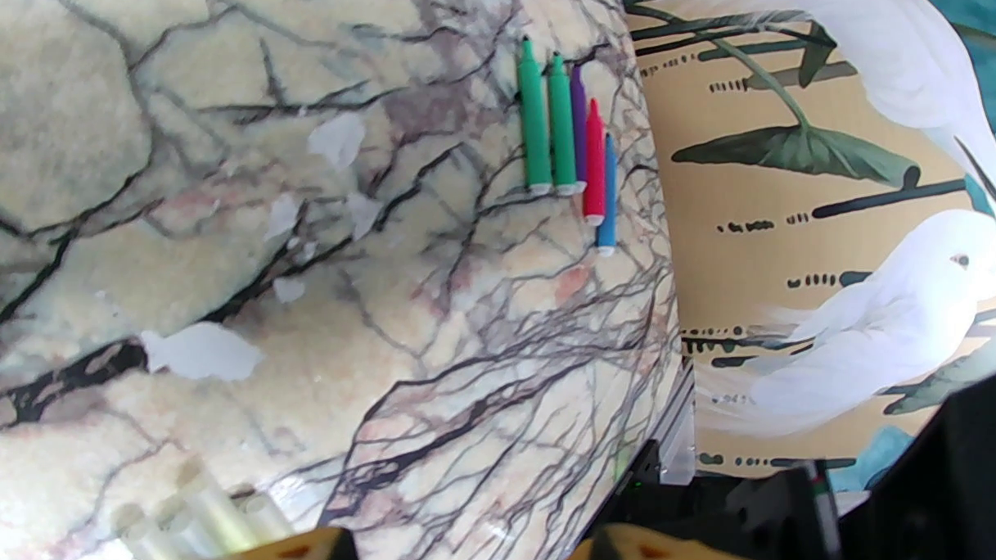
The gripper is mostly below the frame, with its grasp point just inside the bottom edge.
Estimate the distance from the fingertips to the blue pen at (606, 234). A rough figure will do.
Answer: 0.40 m
